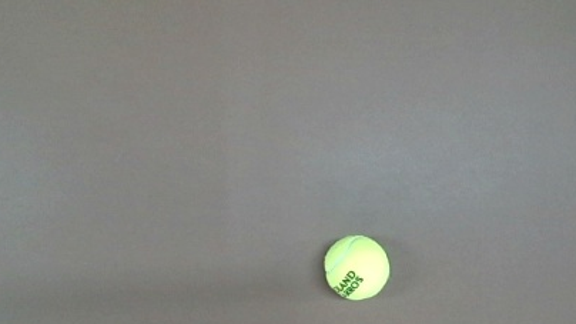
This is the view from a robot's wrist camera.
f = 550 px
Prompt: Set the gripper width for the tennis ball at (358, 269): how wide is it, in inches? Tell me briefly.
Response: To grasp the tennis ball at (358, 269), the gripper must open about 2.6 inches.

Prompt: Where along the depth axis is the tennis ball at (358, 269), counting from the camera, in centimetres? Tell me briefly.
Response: The camera is separated from the tennis ball at (358, 269) by 56.0 centimetres.

